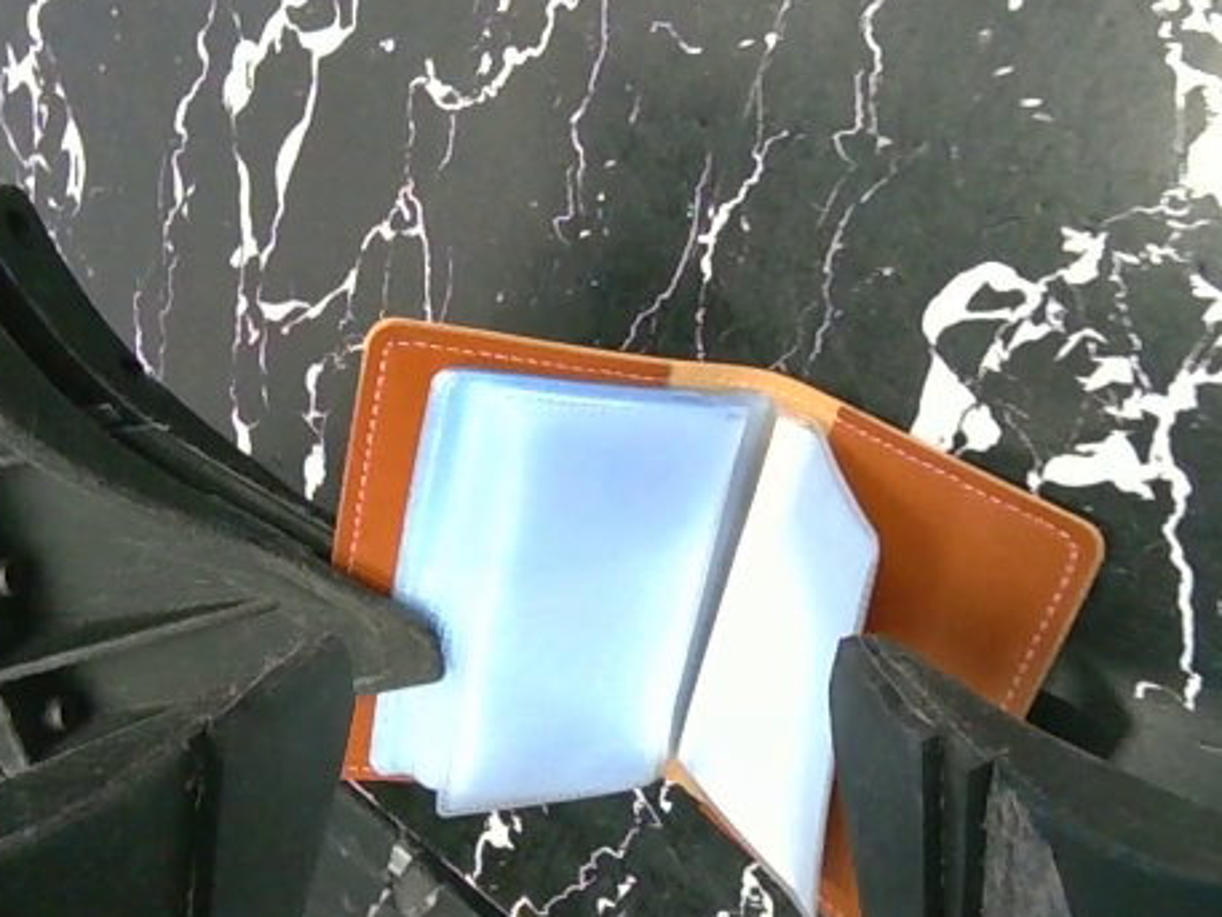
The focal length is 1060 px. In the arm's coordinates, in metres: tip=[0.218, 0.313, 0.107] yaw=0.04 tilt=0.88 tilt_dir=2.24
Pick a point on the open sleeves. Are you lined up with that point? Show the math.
Open sleeves: at (565, 578)
Going straight down, the gripper lands at: (789, 564)
Gap right in the picture: about -0.039 m
Gap up in the picture: about -0.004 m
Picture right, in the arm's axes = (cos(yaw), sin(yaw)) = (cos(0.04), sin(0.04)) = (0.999, 0.040)
Picture up, in the arm's axes = (-sin(yaw), cos(yaw)) = (-0.040, 0.999)
Move = gap right * picture right + gap up * picture up = -0.039 * (0.999, 0.040) + (-0.004) * (-0.040, 0.999) = (-0.039, -0.006) m
New position = tip + move = (0.218, 0.313) + (-0.039, -0.006) = (0.179, 0.307) m
Length of the move = sqrt((-0.039)^2 + (-0.006)^2) = 0.039 m
Lined up (within 0.02 m)? 0.039 >= 0.02, so no
